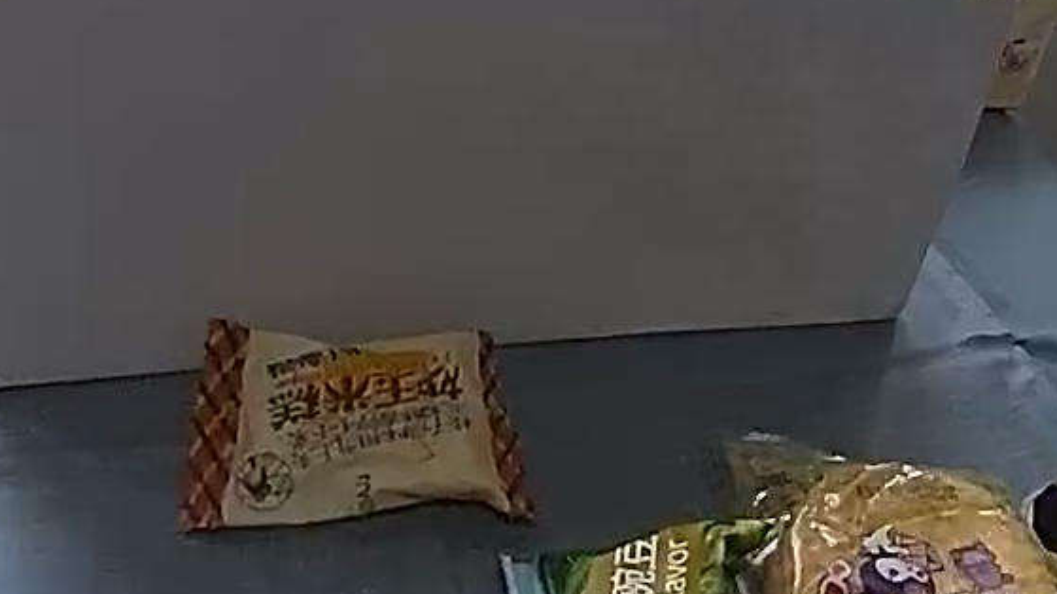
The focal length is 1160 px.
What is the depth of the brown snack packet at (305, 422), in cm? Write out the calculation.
Real size ≈ 7.8 cm
Edge pixels: (194, 426), (506, 415)
Size in pixels = √((506 - 194)² + (426 - 415)²) = 312 px
Distance = focal length · real size / size in pixels = 1160 · 7.8 / 312 = 29.0 cm
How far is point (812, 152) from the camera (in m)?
0.307
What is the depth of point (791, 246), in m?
0.332
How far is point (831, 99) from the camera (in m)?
0.295
